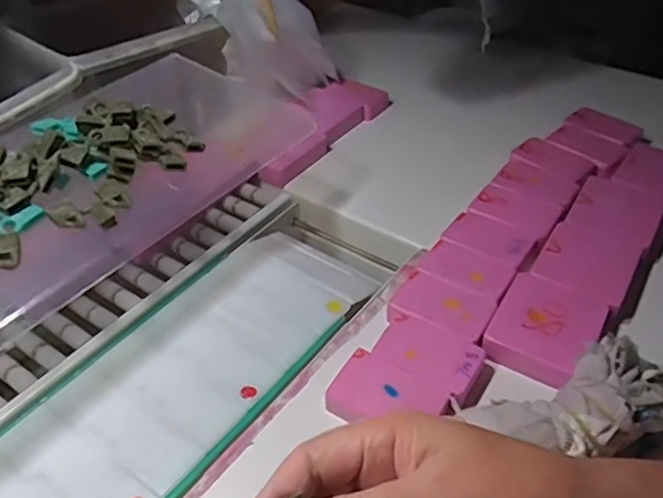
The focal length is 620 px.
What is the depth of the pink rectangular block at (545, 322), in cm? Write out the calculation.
Edge pixels: (503, 298), (597, 339)
Actual span ≈ 7.3 cm
Apparent span = √((597 - 503)² + (339 - 298)²) = 103 px
Depth = focal length · actual span / apparent span = 620 · 7.3 / 103 = 43.9 cm
